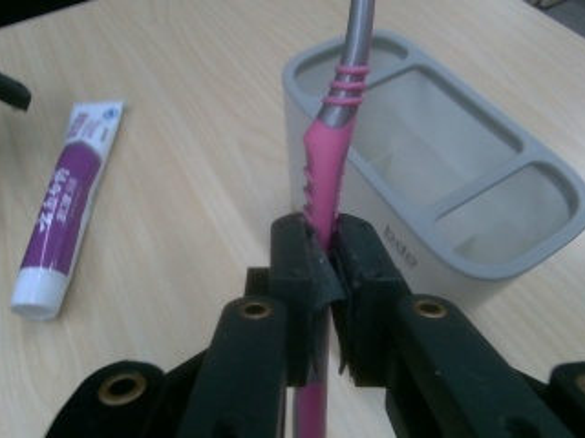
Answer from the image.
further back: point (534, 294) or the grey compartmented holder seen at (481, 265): point (534, 294)
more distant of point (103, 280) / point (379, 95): point (103, 280)
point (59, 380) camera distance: 23.6 centimeters
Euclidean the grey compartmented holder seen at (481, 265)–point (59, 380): 24.4 centimeters
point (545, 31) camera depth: 40.8 centimeters
